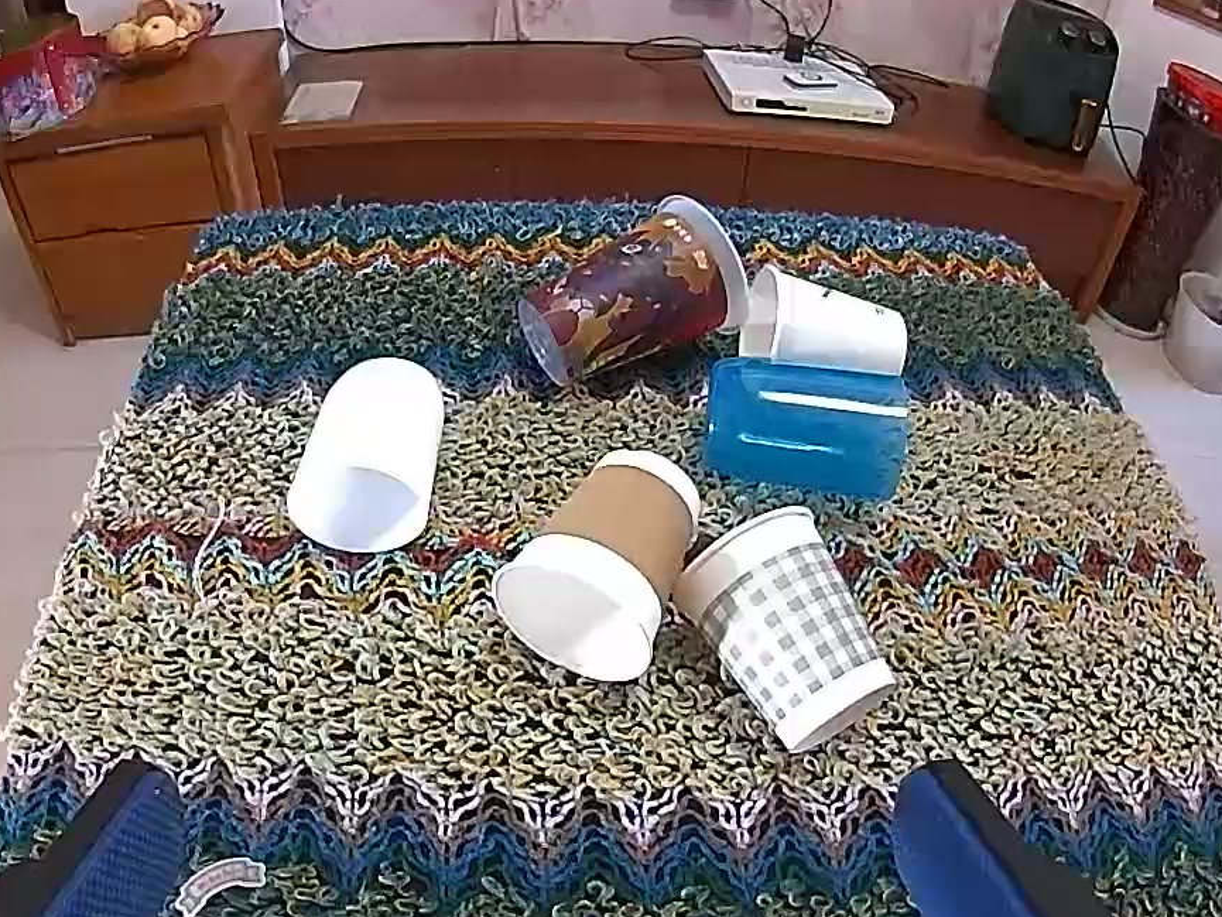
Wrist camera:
Prompt: If the camera pans left, will the small white cup at (825, 321) drift toward the middle of the frame?
Response: no

Prompt: Suppose the image were accidentally flipped horizontally. Would the plain white cup at (369, 455) then show up to the left or right of the blue cup at (807, 427)?
Response: right

Prompt: A crop window is centered on the plain white cup at (369, 455). To re-center it on the dark patterned cup at (630, 297), which way should it slide, right or left?
Response: right

Prompt: On a centred gripper, which side is a bumper pad against the small white cup at (825, 321) least needed, left or right?
Response: left

Prompt: A box must be placed so both the brown-sleeved cup at (602, 561) and the blue cup at (807, 427) are to its left in the image. Which one should it sit just beside, the blue cup at (807, 427) or the brown-sleeved cup at (602, 561)?
Response: the blue cup

